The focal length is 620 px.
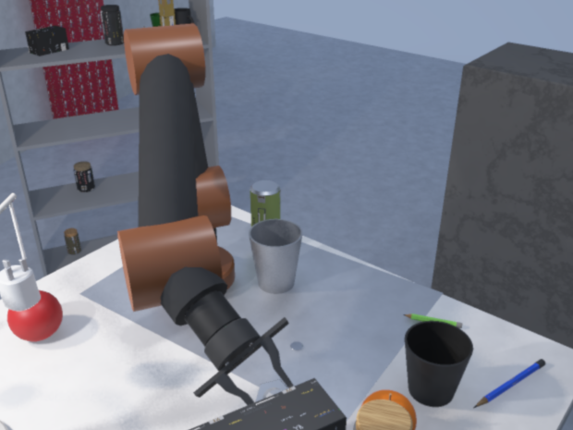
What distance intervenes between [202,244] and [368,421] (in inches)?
10.75

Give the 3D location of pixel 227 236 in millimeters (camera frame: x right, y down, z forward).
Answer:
(-113, 41, 1192)

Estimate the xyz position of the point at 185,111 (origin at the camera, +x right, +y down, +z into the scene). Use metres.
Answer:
(-0.145, -0.148, 0.890)

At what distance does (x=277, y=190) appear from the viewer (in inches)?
42.26

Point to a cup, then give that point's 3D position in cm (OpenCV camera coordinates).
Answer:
(277, 259), at (-1.4, 7.1, 98.9)

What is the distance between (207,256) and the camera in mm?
736

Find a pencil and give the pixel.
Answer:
(511, 383)

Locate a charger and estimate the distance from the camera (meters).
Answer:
[18,286], 0.766 meters

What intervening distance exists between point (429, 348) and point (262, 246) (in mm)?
297

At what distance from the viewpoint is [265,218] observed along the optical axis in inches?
42.72

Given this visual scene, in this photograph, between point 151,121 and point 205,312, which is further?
point 151,121

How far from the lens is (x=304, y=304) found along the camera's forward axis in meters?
1.011

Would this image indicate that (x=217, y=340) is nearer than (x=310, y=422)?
No

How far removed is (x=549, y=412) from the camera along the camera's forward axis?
2.677ft

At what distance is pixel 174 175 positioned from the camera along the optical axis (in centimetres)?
80.5

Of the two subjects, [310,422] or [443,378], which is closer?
[310,422]

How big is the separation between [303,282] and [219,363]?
0.384 metres

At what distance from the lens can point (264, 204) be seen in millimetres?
1071

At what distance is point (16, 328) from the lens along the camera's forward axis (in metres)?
0.898

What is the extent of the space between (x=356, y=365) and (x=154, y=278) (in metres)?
0.337
